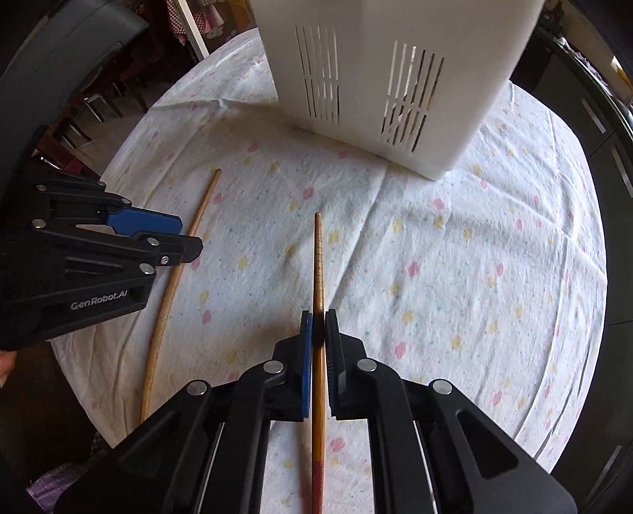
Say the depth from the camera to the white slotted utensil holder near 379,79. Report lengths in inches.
It's 3.8 inches away.
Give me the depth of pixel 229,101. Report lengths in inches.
Around 7.7 inches.
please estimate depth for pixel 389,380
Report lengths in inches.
About 2.7 inches from the camera.
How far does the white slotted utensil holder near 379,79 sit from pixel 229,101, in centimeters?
roughly 17.0 centimeters
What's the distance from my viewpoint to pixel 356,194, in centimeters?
The camera is 15.4 centimeters from pixel 356,194.
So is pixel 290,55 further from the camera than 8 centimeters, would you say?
Yes.
